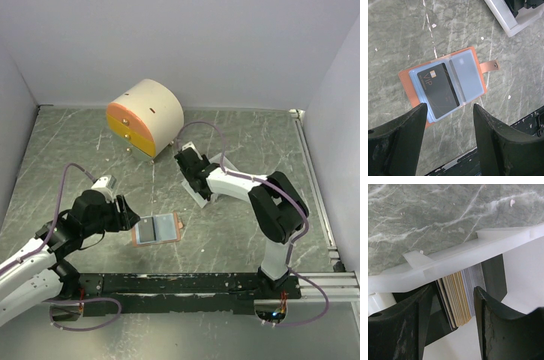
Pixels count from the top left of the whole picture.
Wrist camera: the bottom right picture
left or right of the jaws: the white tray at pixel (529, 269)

Right

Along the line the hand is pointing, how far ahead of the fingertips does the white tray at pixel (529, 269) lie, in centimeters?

3.0 centimeters

